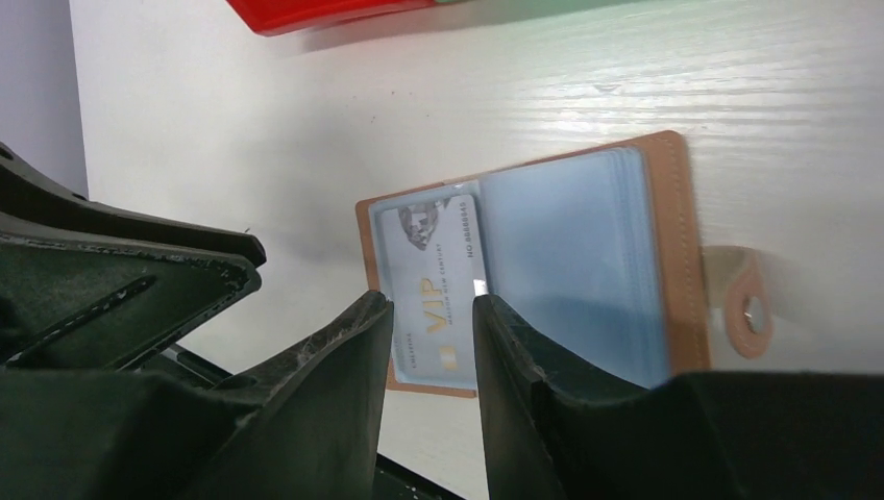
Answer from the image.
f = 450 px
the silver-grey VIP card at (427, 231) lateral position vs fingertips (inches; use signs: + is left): +0.1
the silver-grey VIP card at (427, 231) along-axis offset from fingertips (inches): 2.6
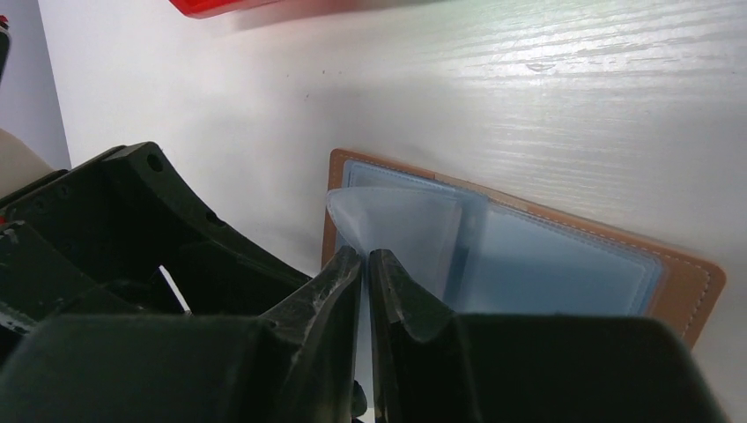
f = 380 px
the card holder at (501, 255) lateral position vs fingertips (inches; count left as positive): -2.2
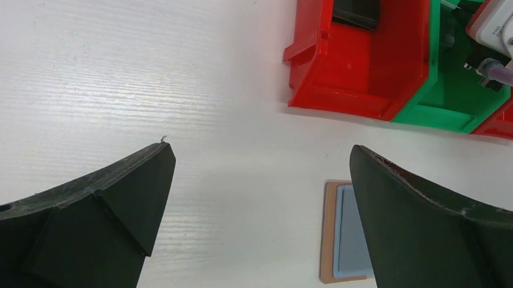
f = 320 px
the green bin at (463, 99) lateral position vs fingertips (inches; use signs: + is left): -9.4
